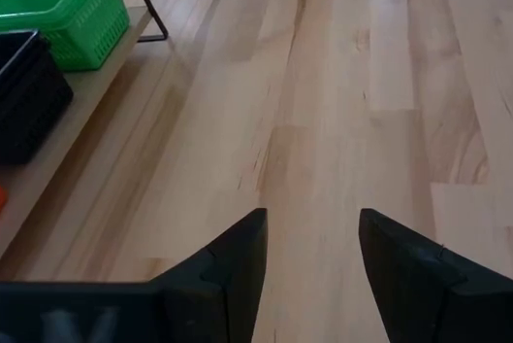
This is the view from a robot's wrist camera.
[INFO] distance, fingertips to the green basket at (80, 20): 34.8 cm
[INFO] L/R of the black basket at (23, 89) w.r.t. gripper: left
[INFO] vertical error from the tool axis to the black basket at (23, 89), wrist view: up by 3.1 cm
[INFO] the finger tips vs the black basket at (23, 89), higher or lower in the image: lower
